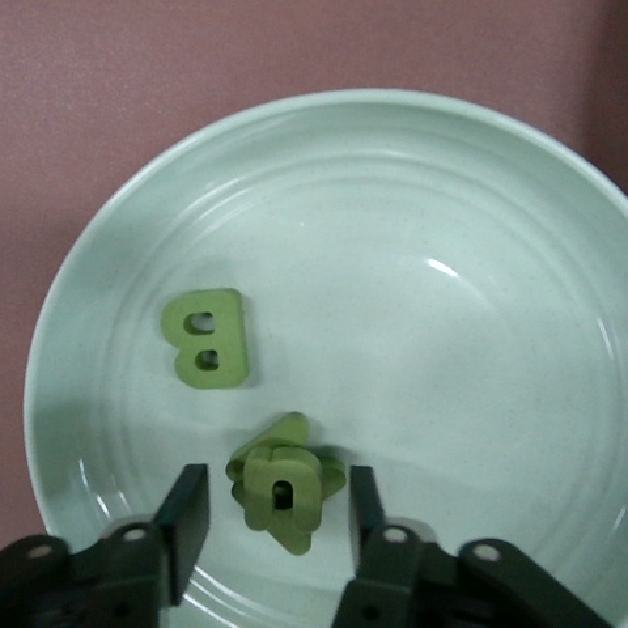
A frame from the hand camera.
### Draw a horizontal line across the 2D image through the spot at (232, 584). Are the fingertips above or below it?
In the 2D image, the fingertips are above the spot at (232, 584).

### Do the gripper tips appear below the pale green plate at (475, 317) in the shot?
Yes.

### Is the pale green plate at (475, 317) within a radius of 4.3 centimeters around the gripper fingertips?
no

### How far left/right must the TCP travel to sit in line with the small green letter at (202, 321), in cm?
Looks like 2.4 centimeters left.

